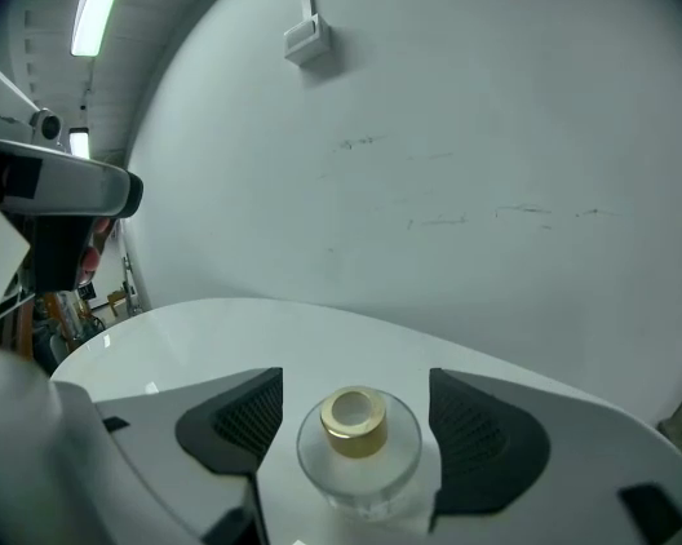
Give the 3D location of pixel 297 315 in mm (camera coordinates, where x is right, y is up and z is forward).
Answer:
(-96, -95, 421)

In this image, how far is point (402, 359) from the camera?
0.267 m

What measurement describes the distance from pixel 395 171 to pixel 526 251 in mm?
235

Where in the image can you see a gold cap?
(354, 417)

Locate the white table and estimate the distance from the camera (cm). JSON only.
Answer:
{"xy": [191, 335], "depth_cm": 45.4}

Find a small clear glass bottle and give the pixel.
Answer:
(357, 456)

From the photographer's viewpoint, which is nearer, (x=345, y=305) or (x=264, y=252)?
(x=345, y=305)

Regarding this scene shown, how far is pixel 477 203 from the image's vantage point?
241 mm

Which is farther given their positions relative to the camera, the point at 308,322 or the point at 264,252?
the point at 264,252

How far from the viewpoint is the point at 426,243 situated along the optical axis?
0.295m

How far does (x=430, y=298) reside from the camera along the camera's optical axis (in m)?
0.314

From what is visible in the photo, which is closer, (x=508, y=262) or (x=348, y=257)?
(x=508, y=262)

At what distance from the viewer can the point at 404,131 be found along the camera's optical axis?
26.0cm

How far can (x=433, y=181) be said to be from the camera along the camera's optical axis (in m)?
0.264

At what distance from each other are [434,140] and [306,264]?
33.7 centimetres

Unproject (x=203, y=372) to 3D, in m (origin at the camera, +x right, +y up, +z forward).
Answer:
(-0.297, -0.213, 0.344)

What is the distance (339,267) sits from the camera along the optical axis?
1.281 feet

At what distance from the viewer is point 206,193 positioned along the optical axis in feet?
1.884

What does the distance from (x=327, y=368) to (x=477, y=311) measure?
0.263 metres

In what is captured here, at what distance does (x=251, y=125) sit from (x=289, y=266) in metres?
0.375
